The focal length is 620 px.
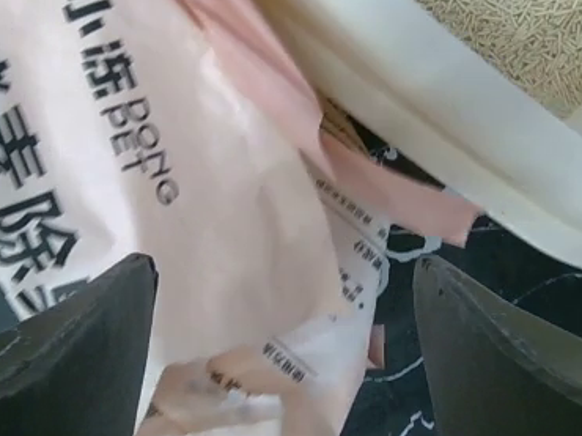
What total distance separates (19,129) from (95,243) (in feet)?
0.127

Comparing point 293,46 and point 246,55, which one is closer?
point 246,55

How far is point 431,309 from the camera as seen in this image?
13.3 cm

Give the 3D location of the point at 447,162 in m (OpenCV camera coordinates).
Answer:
(0.056, -0.020, 0.220)

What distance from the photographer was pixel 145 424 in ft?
0.632

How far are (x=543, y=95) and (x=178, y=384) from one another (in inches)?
8.19

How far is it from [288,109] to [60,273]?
0.082 metres

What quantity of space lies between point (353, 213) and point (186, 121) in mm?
70

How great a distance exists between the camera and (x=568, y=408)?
6.9 cm

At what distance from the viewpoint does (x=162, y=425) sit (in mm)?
192

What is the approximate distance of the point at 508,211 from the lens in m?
0.220

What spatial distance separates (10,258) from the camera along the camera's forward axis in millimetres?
175

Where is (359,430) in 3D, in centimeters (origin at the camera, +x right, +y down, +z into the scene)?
(3.6, 11.2, 32.9)

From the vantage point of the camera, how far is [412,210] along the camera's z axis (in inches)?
8.52

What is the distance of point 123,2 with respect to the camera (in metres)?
0.182

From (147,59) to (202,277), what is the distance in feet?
0.223

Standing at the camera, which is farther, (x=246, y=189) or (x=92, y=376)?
(x=246, y=189)

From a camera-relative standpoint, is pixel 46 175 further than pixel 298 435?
No

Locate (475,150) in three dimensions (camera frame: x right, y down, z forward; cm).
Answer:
(6.2, -2.3, 20.4)

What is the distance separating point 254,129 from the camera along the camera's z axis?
7.63 inches

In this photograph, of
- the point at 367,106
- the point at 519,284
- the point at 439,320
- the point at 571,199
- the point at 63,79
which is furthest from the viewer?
the point at 519,284

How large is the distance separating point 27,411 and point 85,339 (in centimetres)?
2.1

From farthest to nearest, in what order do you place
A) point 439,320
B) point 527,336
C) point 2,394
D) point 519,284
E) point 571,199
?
point 519,284
point 571,199
point 439,320
point 527,336
point 2,394
